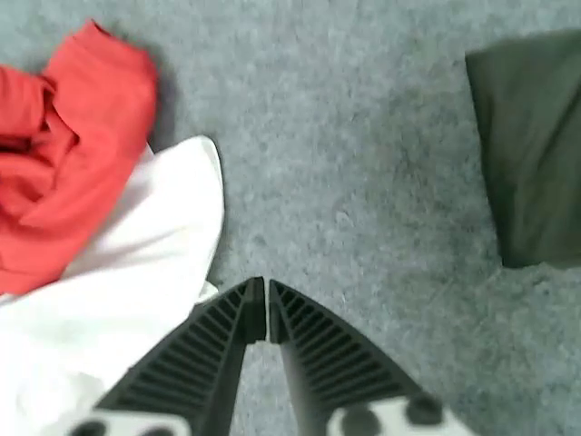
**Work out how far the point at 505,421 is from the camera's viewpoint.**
Approximately 27.0 cm.

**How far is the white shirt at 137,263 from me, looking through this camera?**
About 26.5 cm.

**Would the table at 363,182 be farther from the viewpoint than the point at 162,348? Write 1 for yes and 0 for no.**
1

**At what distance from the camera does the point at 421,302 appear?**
Maybe 28.3 cm.

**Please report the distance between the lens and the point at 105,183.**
The point at 105,183 sits about 26.5 cm away.

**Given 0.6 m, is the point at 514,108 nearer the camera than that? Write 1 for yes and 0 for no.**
1

